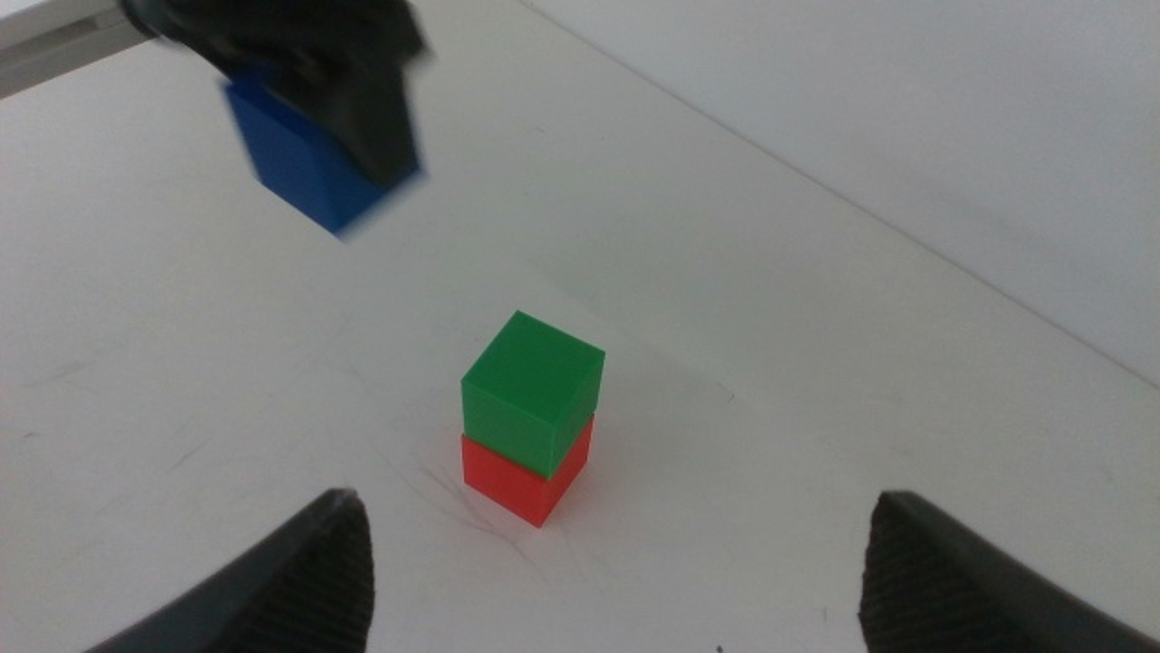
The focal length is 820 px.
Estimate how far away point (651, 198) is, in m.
0.60
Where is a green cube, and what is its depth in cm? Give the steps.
Location: (533, 374)
Edge pixels: (500, 452), (560, 332)
Apparent span = √((560 − 500)² + (452 − 332)²) = 134 px
Actual span ≈ 6.6 cm
Depth = focal length × actual span / apparent span = 820 × 6.6 / 134 = 40.4 cm
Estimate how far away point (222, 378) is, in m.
0.48
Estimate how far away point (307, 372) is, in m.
0.48
